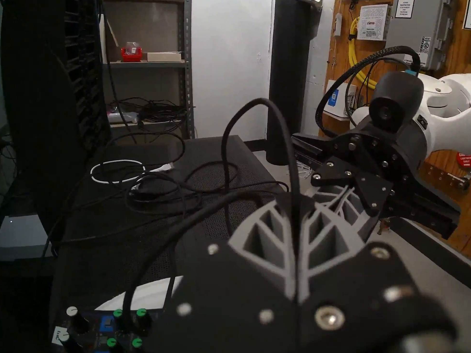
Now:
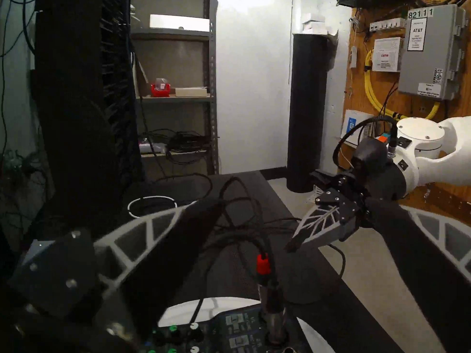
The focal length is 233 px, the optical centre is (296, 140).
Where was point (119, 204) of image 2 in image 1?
[83, 170]
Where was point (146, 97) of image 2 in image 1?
[115, 62]
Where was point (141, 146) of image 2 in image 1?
[110, 115]
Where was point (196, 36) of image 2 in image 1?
out of view
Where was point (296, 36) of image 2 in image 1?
[278, 1]
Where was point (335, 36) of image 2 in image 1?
[319, 3]
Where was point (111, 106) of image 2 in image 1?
[73, 60]
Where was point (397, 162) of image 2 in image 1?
moved
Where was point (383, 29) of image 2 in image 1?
out of view
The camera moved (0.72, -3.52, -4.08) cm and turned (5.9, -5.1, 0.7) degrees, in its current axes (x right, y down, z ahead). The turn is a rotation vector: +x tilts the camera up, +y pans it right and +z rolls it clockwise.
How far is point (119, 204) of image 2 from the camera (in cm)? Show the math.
In image 1: (83, 170)
Lens distortion: too large to triangulate
Depth ≈ 45.6 cm
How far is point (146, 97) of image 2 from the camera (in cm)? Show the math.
In image 1: (115, 62)
Lens distortion: too large to triangulate
Depth ≈ 128.8 cm
